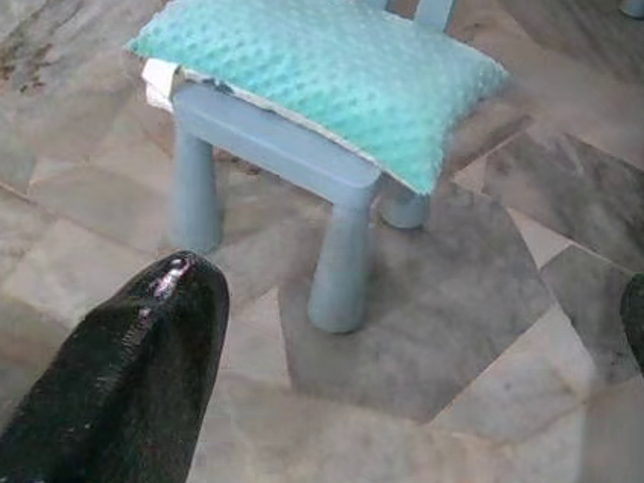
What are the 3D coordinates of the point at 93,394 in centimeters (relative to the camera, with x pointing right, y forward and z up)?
(-2.3, 6.4, -1.6)

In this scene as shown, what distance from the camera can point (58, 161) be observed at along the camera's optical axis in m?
1.080

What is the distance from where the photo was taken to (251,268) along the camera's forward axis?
3.136 feet

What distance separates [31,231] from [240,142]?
16.91 inches

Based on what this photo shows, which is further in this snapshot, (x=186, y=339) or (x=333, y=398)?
(x=333, y=398)

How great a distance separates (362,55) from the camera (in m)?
0.724

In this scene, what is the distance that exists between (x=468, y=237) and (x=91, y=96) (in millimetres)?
754

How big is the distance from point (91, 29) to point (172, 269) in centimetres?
141.5

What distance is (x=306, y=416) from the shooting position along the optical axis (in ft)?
2.679

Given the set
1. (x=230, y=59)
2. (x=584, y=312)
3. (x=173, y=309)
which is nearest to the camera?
(x=173, y=309)

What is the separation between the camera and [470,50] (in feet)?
2.522

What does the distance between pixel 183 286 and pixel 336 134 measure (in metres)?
0.614

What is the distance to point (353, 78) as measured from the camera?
697 millimetres

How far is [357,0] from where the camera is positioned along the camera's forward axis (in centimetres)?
81.0

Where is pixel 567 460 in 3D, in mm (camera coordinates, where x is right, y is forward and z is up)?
(325, 788, -292)

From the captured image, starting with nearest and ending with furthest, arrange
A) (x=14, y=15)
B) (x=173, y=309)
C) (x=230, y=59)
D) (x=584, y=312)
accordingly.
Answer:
1. (x=173, y=309)
2. (x=230, y=59)
3. (x=584, y=312)
4. (x=14, y=15)

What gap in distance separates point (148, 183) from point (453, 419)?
0.629m

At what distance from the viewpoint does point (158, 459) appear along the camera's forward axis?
0.249 ft

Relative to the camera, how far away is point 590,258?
1029 millimetres

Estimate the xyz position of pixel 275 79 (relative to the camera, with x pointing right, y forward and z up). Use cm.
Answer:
(-5.2, 71.1, 18.4)

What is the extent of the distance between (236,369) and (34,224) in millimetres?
406

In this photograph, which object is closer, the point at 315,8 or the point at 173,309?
the point at 173,309
